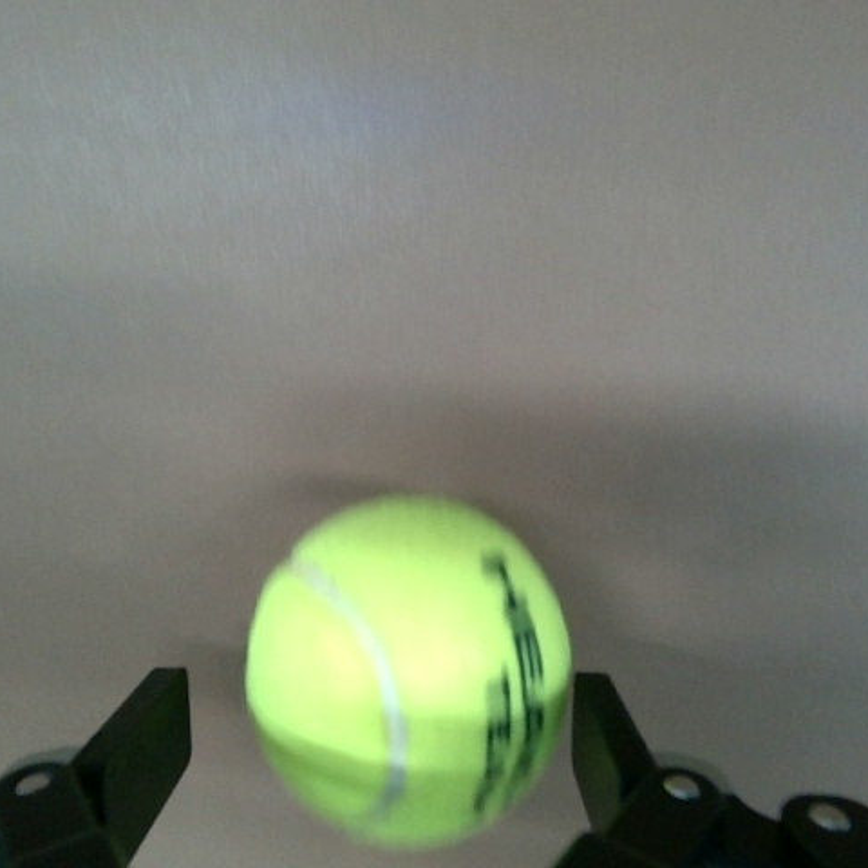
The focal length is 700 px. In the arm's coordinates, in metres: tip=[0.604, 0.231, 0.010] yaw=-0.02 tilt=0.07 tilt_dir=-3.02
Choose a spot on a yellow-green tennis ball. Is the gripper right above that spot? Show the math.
Yellow-green tennis ball: at (405, 682)
Spot straight below the gripper: (386, 691)
Offset right in the picture ~ 0.009 m
Offset up in the picture ~ 0.021 m
Picture right, in the arm's axes = (cos(yaw), sin(yaw)) = (cos(-0.02), sin(-0.02)) = (1.000, -0.020)
Picture up, in the arm's axes = (-sin(yaw), cos(yaw)) = (0.020, 1.000)
Move = offset right * picture right + offset up * picture up = 0.009 * (1.000, -0.020) + 0.021 * (0.020, 1.000) = (0.009, 0.021) m
Goal = tip + move = (0.604, 0.231) + (0.009, 0.021) = (0.613, 0.252) m
Length of the move = sqrt(0.009**2 + 0.021**2) = 0.023 m
Lined up (within 0.02 m)? 0.023 >= 0.02, so no
